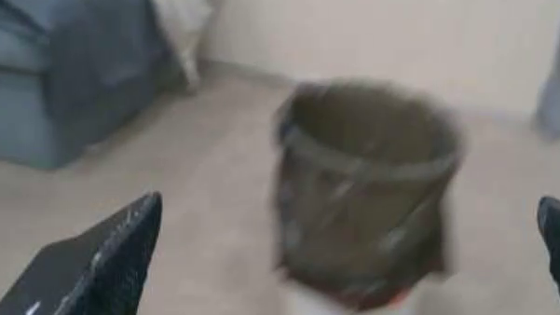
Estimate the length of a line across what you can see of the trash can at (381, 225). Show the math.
True span: about 22.4 cm
Endpoints: (278, 223), (448, 227)
Apparent span = sqrt((448 - 278)^2 + (227 - 223)^2) = 170 px
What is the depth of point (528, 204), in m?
1.074
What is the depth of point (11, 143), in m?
0.937
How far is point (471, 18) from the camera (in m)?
1.432
